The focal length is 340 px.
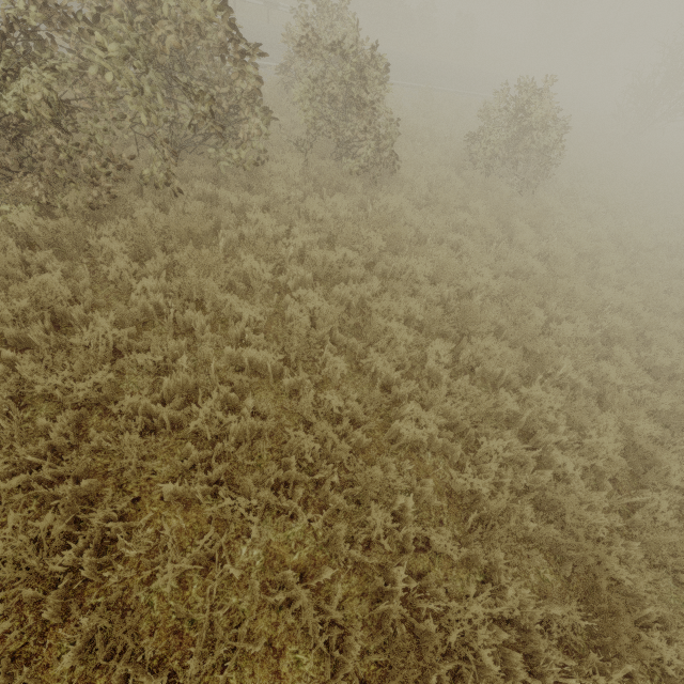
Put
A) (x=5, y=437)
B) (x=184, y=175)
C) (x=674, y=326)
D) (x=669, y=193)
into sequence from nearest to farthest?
(x=5, y=437), (x=184, y=175), (x=674, y=326), (x=669, y=193)

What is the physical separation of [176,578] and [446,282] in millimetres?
6208

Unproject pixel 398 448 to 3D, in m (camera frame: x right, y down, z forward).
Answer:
(0.74, 1.40, 4.50)

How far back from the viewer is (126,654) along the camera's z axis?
8.48 feet

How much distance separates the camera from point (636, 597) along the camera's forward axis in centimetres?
389

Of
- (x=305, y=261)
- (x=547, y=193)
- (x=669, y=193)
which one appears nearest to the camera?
(x=305, y=261)

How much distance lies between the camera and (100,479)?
344cm

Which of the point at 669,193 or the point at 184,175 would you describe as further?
the point at 669,193

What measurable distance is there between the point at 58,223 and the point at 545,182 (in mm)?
14315

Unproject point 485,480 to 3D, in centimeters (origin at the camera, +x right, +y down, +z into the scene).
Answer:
(169, 162, 401)

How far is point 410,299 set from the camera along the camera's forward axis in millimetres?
5945

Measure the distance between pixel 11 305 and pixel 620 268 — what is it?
477 inches

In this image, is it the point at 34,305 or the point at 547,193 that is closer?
the point at 34,305

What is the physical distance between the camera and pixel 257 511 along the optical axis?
360cm

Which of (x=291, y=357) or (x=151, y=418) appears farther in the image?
(x=291, y=357)

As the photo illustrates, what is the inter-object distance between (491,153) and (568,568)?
36.6ft

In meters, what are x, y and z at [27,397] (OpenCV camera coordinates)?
(-3.46, 0.60, 3.76)

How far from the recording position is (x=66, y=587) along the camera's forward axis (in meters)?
2.86

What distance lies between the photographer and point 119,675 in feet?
8.07

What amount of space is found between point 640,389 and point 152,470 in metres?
8.05

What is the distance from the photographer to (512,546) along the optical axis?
12.9ft
